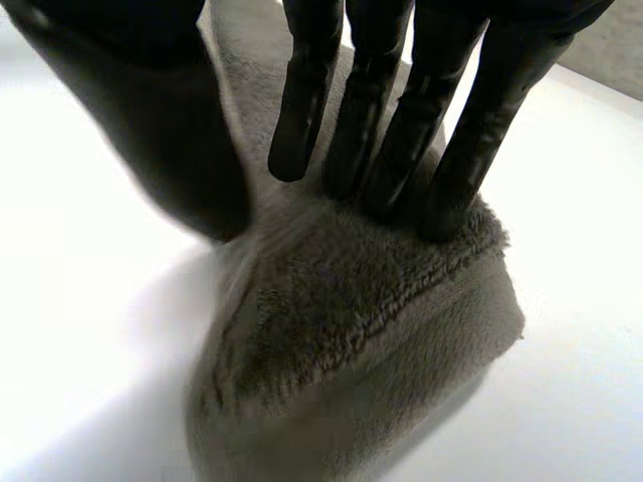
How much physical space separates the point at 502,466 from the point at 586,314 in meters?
0.084

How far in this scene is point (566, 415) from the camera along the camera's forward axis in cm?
13.1

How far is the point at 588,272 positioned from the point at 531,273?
33 millimetres

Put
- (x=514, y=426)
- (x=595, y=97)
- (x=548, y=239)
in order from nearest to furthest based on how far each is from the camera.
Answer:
(x=514, y=426)
(x=548, y=239)
(x=595, y=97)

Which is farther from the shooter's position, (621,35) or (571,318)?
(621,35)

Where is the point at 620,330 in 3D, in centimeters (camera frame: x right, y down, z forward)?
(12.6, 3.9, 16.3)

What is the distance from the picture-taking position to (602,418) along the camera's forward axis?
133 millimetres

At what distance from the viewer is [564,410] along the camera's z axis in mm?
132

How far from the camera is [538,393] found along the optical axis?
5.28 inches

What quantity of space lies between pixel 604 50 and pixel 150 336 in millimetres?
750

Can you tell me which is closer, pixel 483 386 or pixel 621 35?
pixel 483 386

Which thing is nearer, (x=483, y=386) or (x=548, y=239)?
(x=483, y=386)

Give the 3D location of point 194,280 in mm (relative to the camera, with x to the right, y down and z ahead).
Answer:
(-47, 16, 149)

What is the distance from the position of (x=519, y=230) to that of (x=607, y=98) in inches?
19.00

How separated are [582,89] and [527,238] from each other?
0.484 metres

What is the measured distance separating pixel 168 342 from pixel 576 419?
13.9cm

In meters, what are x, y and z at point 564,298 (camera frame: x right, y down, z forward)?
(0.107, 0.027, 0.171)

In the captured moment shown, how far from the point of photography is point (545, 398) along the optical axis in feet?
0.438

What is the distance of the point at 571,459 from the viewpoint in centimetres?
12.2

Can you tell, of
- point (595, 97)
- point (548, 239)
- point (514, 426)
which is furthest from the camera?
point (595, 97)

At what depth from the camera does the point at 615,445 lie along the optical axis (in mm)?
128

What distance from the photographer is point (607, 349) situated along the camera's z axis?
154mm

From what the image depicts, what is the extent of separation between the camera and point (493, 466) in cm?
11.7
